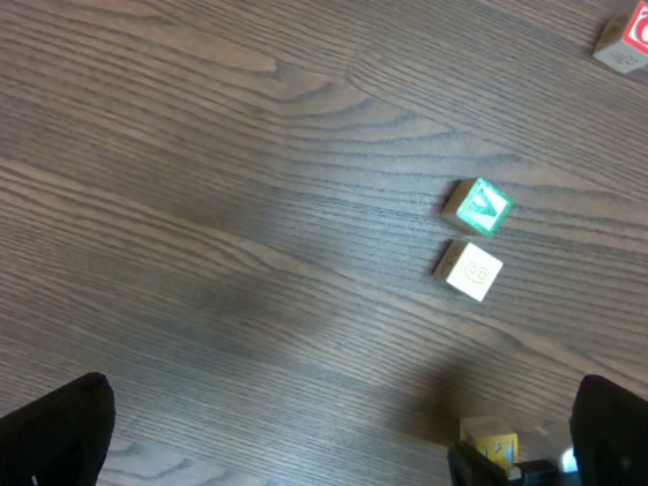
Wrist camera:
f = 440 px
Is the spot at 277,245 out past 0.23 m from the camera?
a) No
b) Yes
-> b
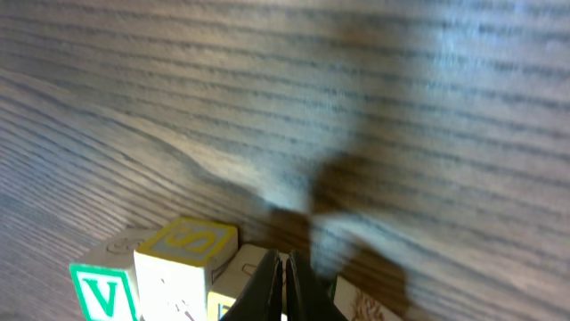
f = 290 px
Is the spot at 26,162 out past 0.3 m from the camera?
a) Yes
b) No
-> b
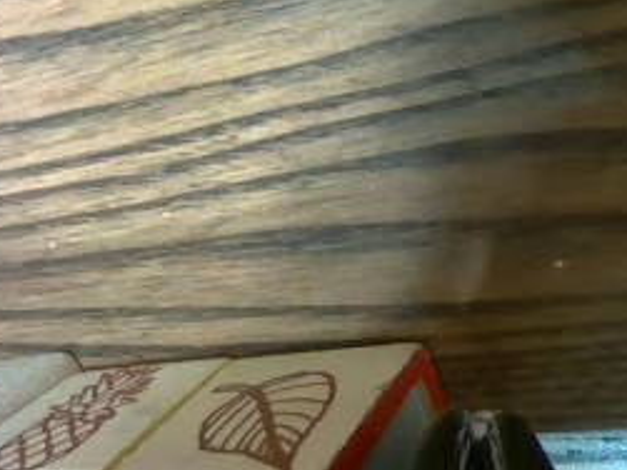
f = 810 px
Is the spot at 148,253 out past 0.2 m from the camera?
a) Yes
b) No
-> b
